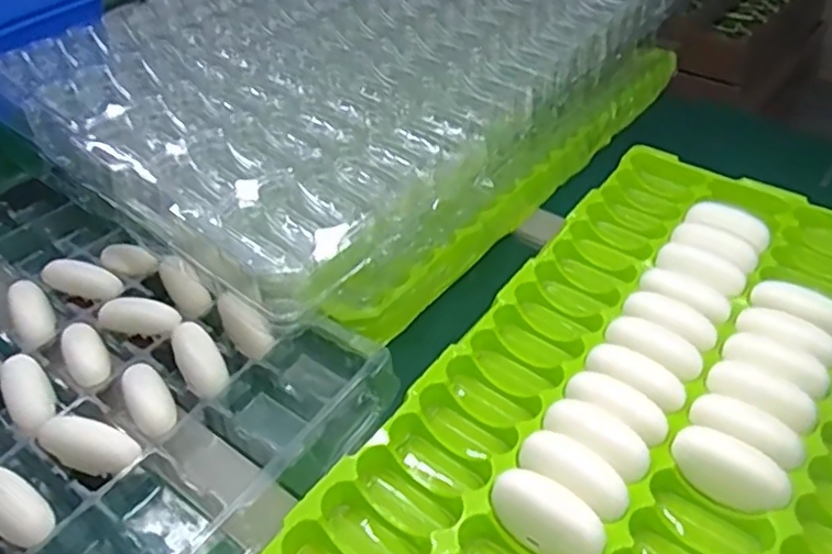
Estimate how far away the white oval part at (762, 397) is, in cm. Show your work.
Edge pixels: (709, 370), (816, 420)
Physical size ≈ 7.8 cm
Size in pixels = √((816 - 709)² + (420 - 370)²) = 118 px
Focal length ≈ 680 px
Depth = focal length · physical size / size in pixels = 680 · 7.8 / 118 = 44.9 cm
